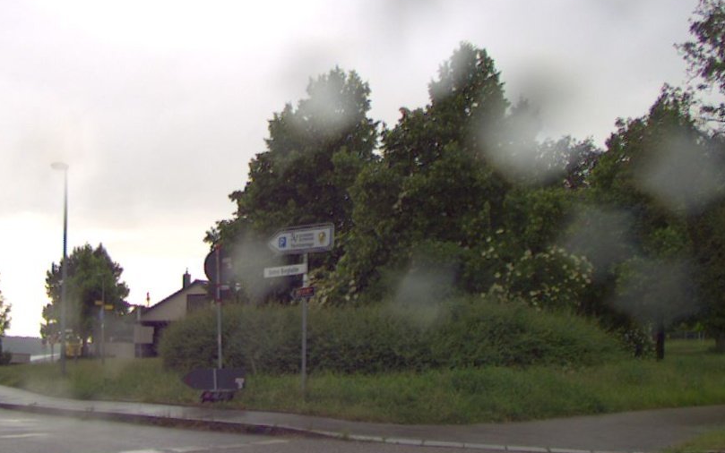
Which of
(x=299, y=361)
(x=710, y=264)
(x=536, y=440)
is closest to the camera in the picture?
(x=536, y=440)

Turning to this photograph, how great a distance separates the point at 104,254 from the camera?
6060 cm

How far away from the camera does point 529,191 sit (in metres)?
26.2

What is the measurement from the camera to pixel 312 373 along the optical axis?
55.8ft

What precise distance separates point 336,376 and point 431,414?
2698 millimetres

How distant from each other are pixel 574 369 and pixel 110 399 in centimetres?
845

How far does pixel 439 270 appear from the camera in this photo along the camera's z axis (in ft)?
82.4

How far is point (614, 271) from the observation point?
35454 mm

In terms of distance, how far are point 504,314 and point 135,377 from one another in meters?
7.84

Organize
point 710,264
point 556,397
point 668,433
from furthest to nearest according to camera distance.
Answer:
point 710,264 > point 556,397 > point 668,433

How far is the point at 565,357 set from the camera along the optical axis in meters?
19.7

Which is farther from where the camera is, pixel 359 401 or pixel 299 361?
pixel 299 361

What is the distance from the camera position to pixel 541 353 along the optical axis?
63.8 feet

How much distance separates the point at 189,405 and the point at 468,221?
44.1ft

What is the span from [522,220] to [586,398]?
34.1 feet

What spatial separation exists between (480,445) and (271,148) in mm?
24673

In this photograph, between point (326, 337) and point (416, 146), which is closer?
point (326, 337)

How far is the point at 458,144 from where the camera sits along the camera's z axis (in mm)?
26063

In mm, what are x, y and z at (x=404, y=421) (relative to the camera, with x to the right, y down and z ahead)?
(615, 2775, 13422)

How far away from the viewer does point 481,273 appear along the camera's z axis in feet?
80.8

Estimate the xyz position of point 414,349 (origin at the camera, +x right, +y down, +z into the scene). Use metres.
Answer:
(1.00, 2.36, 18.20)

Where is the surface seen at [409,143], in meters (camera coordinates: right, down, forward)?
(1.29, -2.30, 27.69)

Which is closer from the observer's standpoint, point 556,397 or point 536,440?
point 536,440
